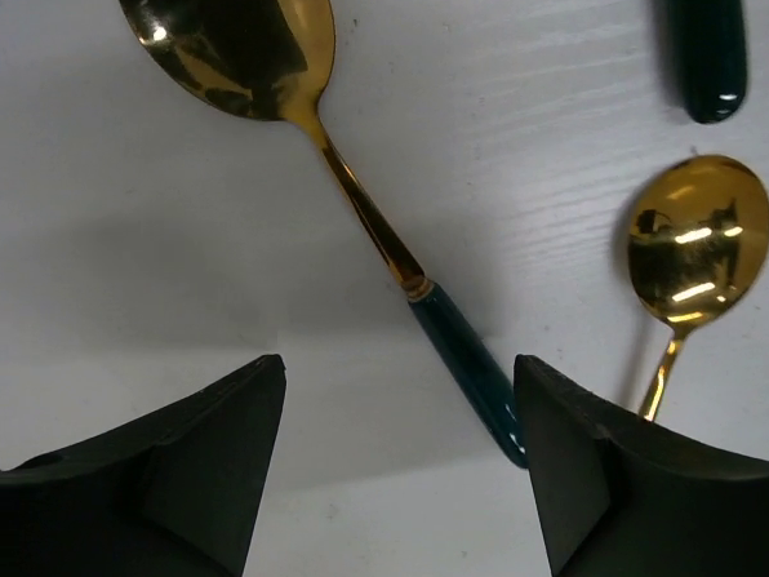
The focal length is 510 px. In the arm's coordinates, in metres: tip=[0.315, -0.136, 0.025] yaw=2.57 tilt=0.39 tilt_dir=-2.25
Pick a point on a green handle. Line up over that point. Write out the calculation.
Green handle: pixel (472, 367)
Going straight down, the gripper lands at: (395, 344)
Gap right in the image ≈ 0.023 m
Gap up in the image ≈ -0.005 m
Image right, in the arm's axes = (cos(yaw), sin(yaw)) = (cos(2.57), sin(2.57)) = (-0.841, 0.541)
Image up, in the arm's axes = (-sin(yaw), cos(yaw)) = (-0.541, -0.841)
Move = gap right × image right + gap up × image up = 0.023 × (-0.841, 0.541) + (-0.005) × (-0.541, -0.841) = (-0.017, 0.017) m
Goal = tip + move = (0.315, -0.136) + (-0.017, 0.017) = (0.298, -0.119) m
Distance to move = √((-0.017)² + 0.017²) = 0.024 m
Lined up before moving (within 0.02 m)? 0.024 ≥ 0.02, so no
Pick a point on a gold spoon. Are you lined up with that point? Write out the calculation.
Gold spoon: pixel (702, 220)
Going straight down, the gripper lands at: (395, 344)
Gap right in the image ≈ 0.084 m
Gap up in the image ≈ 0.042 m
Image right, in the arm's axes = (cos(yaw), sin(yaw)) = (cos(2.57), sin(2.57)) = (-0.841, 0.541)
Image up, in the arm's axes = (-sin(yaw), cos(yaw)) = (-0.541, -0.841)
Move = gap right × image right + gap up × image up = 0.084 × (-0.841, 0.541) + 0.042 × (-0.541, -0.841) = (-0.093, 0.010) m
Goal = tip + move = (0.315, -0.136) + (-0.093, 0.010) = (0.222, -0.126) m
Distance to move = √((-0.093)² + 0.010²) = 0.094 m
Lined up (within 0.02 m)? 0.094 ≥ 0.02, so no
